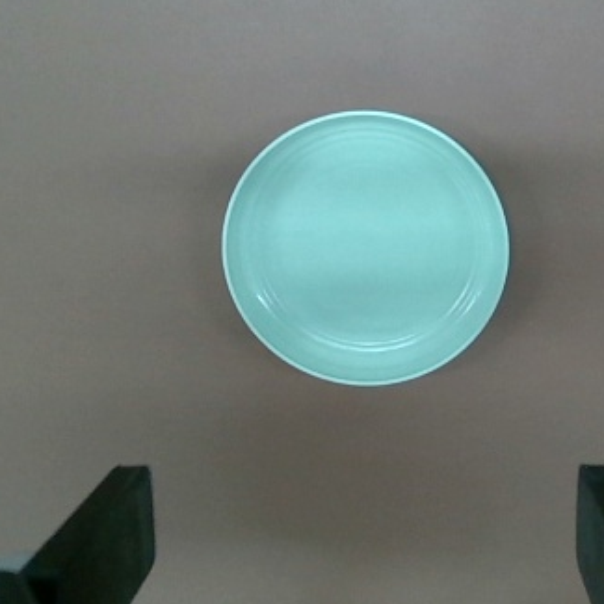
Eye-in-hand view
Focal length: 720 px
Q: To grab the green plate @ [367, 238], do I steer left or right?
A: left
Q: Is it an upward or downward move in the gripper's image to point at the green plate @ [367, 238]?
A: up
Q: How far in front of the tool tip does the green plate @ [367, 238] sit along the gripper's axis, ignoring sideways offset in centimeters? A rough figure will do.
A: around 35 cm
